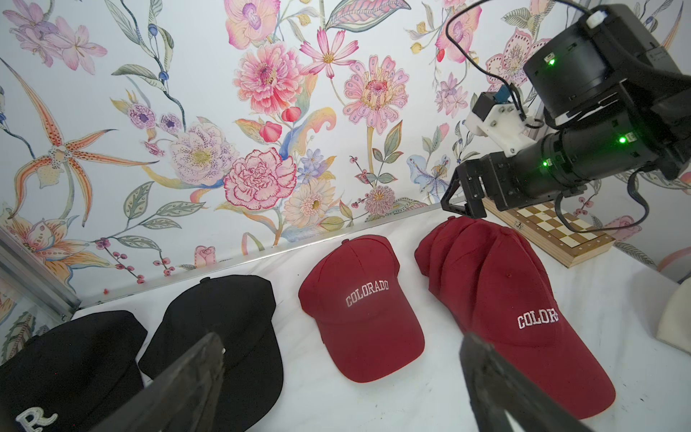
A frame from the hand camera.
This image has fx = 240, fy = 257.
> I need to center on the black cap near column 224, row 328. Shift left or right?
Left
> Along the direction of approach, how far does the black cap near column 224, row 328 lie ahead of the tips?
Approx. 18.0 centimeters
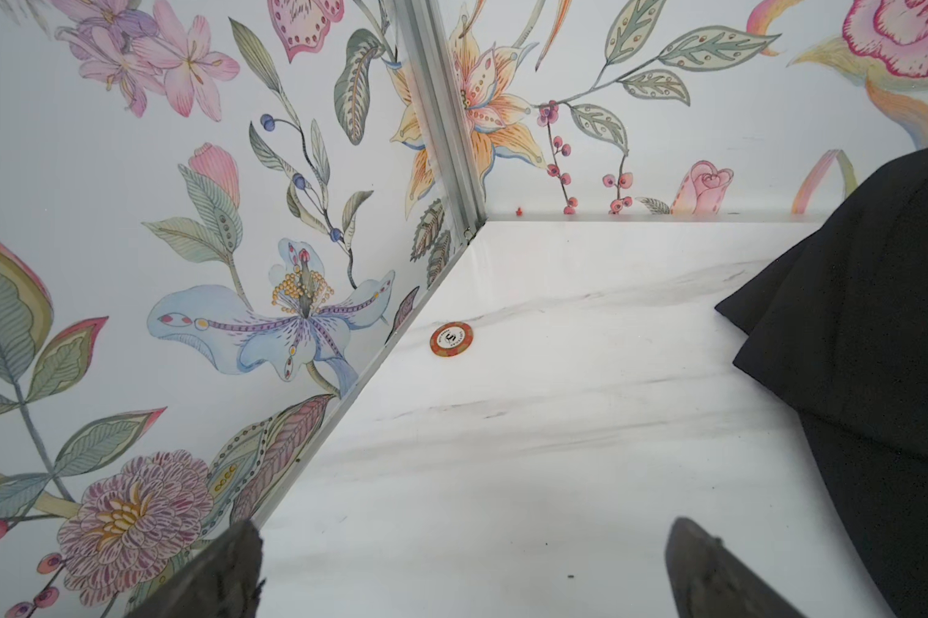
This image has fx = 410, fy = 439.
> I need to center on the orange chip. Shift left or right?
Left
> Along the direction of approach, how far does the orange chip lie ahead of the tips?
Approx. 25.2 centimeters
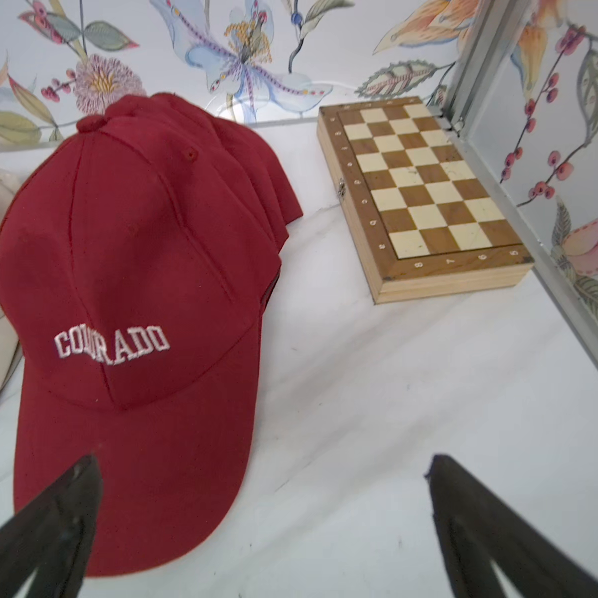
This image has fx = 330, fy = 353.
> I need to center on the wooden chessboard near column 428, row 196. Shift left or right?
Right
> Along the direction of approach, how far does the wooden chessboard near column 428, row 196 lie ahead of the tips?
Approx. 24.5 centimeters
